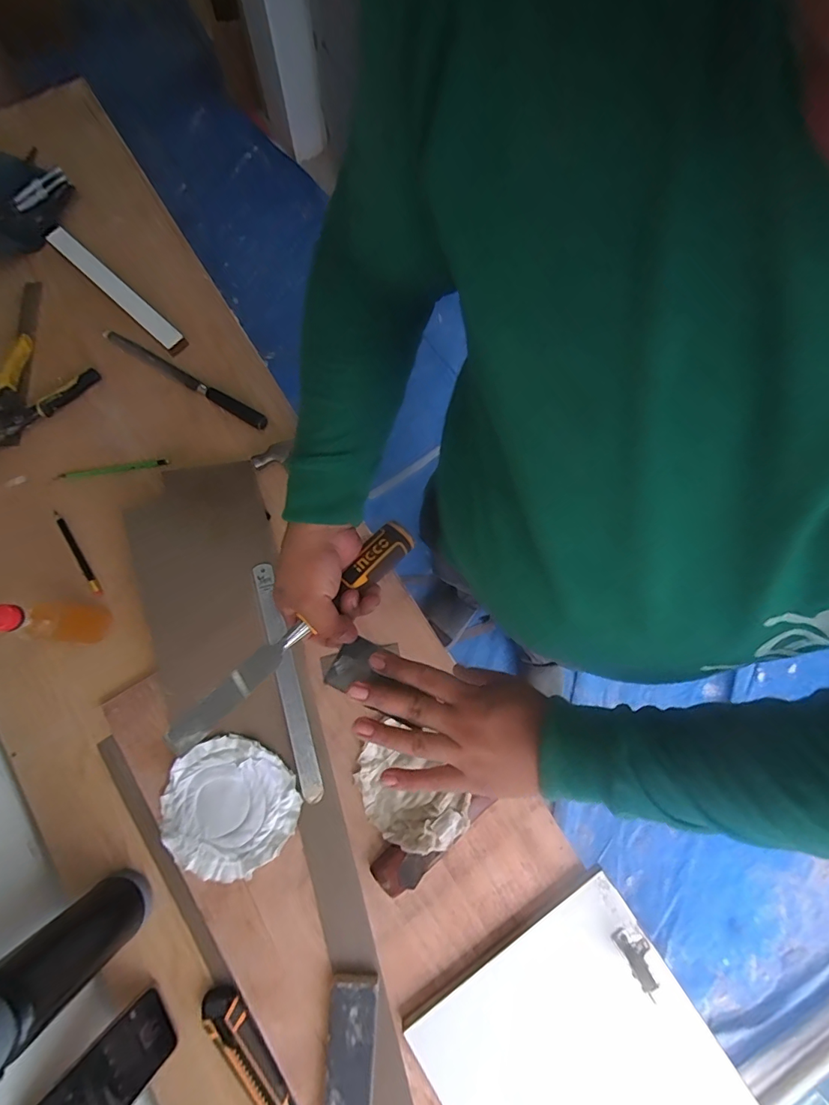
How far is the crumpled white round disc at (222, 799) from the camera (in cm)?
63.2
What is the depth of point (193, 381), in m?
0.764
